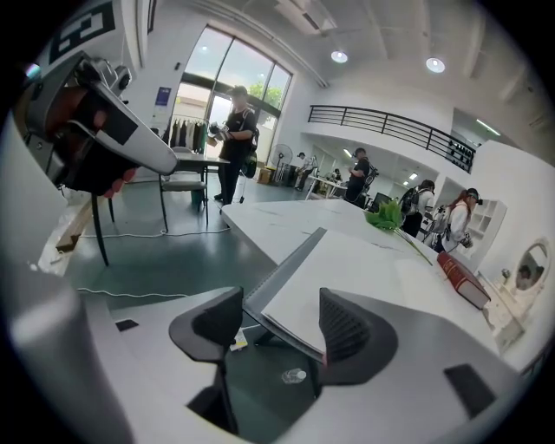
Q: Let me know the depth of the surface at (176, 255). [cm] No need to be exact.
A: Approx. 95 centimeters
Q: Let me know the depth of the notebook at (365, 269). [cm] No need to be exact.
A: Approx. 17 centimeters
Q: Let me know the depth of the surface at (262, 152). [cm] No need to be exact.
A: Approx. 452 centimeters
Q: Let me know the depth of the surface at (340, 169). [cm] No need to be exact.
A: Approx. 535 centimeters
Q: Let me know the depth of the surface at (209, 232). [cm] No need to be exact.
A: Approx. 136 centimeters
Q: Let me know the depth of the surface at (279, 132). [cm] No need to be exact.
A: Approx. 415 centimeters
